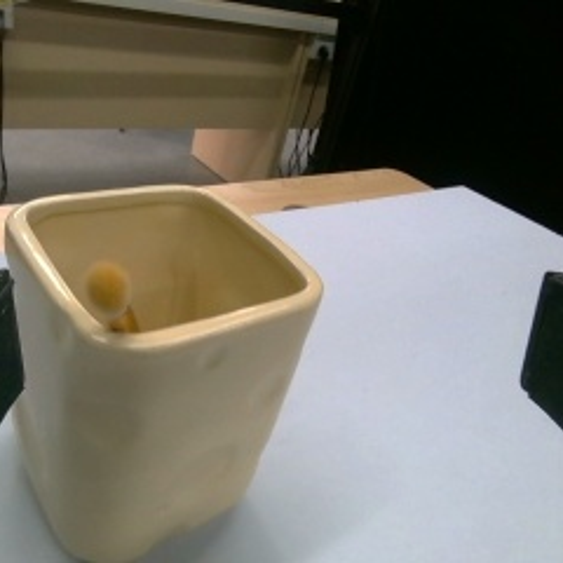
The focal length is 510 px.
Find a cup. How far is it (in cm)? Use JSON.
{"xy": [146, 407], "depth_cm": 13.4}
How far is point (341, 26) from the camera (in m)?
1.446
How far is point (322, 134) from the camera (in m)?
1.591
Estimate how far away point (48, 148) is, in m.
2.260
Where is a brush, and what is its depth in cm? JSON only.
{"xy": [109, 285], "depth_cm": 10.6}
